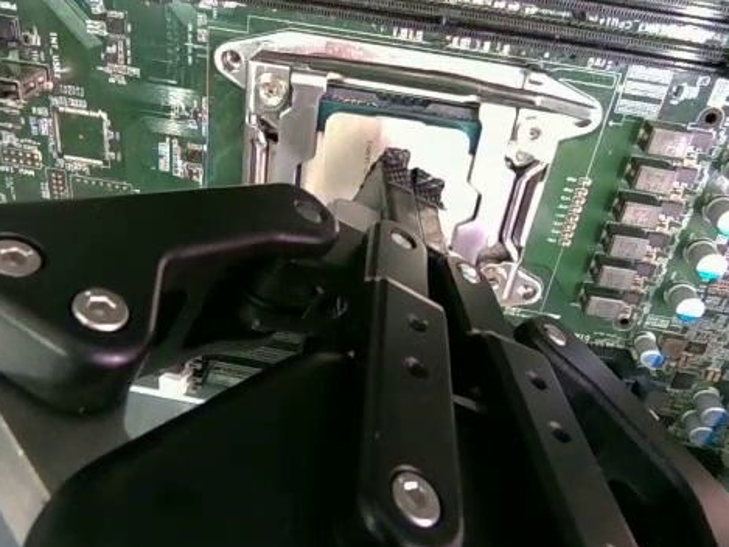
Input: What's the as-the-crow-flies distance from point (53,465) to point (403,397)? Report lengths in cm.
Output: about 3.9 centimetres
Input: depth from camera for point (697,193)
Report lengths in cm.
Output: about 16.9 centimetres
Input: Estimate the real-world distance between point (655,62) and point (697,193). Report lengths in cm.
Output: about 4.0 centimetres
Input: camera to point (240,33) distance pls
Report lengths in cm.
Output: about 15.8 centimetres
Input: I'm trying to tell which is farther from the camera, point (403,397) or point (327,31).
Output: point (327,31)
